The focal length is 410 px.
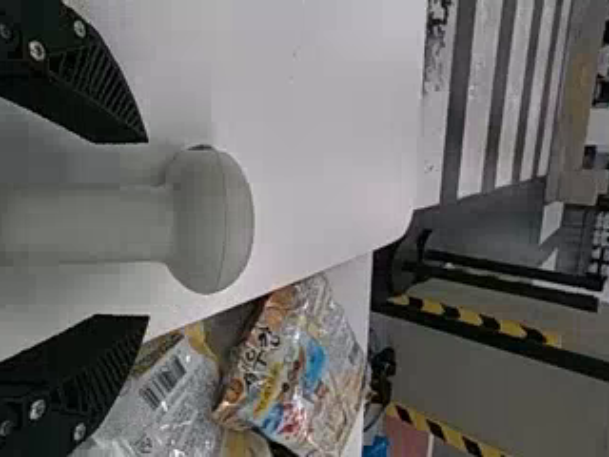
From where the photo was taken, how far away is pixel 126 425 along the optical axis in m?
0.225

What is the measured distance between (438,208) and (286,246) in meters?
2.480

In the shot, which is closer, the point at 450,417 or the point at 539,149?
the point at 450,417

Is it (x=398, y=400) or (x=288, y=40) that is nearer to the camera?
(x=288, y=40)

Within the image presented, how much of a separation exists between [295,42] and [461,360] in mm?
2116

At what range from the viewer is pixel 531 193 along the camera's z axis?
494.7 centimetres

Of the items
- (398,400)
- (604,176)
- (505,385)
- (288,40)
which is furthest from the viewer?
(604,176)

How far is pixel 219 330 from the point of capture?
12.35 inches

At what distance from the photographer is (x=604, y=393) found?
1.732m

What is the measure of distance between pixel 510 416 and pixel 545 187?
4463 millimetres

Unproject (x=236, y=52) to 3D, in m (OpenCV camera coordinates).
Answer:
(-0.042, -0.109, 0.253)

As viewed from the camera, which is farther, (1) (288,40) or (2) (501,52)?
(2) (501,52)

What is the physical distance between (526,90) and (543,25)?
0.733 meters

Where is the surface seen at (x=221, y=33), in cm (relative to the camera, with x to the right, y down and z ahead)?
(-4.9, -11.6, 24.2)

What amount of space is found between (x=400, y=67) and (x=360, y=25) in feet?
0.270

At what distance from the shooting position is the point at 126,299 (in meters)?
0.222

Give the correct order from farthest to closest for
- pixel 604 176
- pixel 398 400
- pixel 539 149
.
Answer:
pixel 604 176 > pixel 539 149 > pixel 398 400

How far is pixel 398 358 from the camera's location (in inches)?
90.82

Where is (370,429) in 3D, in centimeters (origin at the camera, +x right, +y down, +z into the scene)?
(34.5, 106.6, 220.5)

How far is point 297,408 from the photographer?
0.315 metres

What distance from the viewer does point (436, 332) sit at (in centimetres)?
216.5

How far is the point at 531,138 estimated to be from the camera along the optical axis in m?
4.471

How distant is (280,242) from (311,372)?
0.354ft
